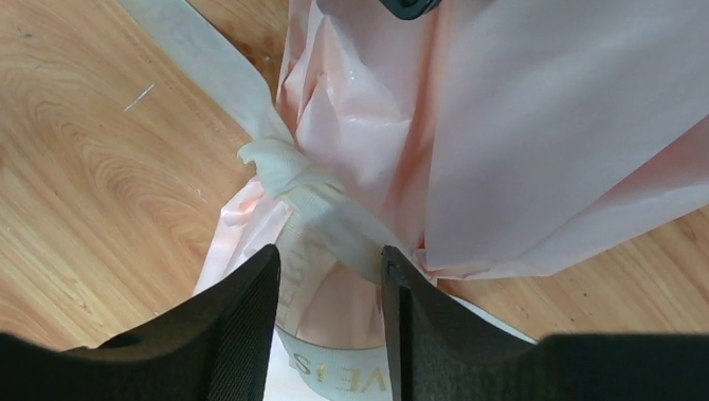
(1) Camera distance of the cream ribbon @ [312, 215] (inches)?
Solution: 5.8
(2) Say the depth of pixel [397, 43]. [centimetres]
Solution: 14.3
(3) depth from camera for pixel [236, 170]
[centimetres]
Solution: 22.3
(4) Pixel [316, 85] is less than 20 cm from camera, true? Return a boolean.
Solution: True
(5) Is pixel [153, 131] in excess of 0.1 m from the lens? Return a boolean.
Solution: True
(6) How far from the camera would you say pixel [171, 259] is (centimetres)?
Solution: 25.0
